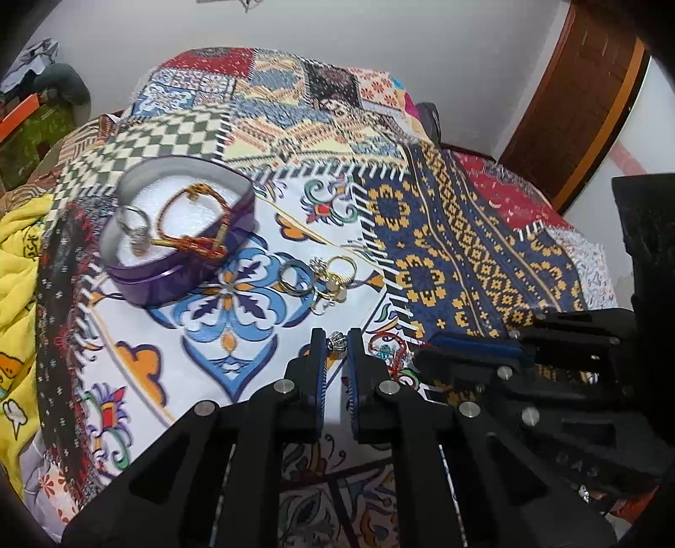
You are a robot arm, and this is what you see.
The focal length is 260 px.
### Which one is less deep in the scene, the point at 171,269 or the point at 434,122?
the point at 171,269

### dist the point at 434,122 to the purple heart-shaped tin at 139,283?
about 163.7 centimeters

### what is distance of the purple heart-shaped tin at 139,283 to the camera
about 9.9 centimeters

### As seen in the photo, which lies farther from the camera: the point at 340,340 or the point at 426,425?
the point at 340,340

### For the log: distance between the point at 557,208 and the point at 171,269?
about 134.6 centimeters

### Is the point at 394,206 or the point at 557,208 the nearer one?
the point at 394,206

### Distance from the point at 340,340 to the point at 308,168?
about 14.0 centimeters

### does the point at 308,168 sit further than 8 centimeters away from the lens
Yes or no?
yes

